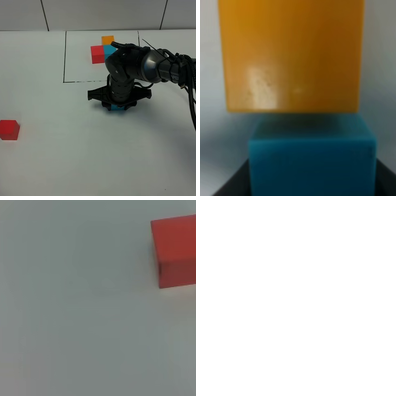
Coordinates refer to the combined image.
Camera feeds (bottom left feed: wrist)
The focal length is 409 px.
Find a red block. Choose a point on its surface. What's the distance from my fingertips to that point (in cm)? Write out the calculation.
Where the fingertips would meet: at (144, 389), depth ≈ 10.2 cm
Red block: at (180, 250), depth ≈ 34.3 cm
Ahead = object depth − fingertip depth = 34.3 − 10.2 = 24.1 cm
Right of the fingertips ≈ 4.5 cm
Down from the fingertips ≈ -2.9 cm
Distance = √(ahead² + right² + down²) = √(24.1² + 4.5² + (-2.9)²) = 24.7 cm
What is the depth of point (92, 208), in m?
0.42
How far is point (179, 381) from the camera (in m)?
0.32
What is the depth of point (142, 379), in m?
0.33
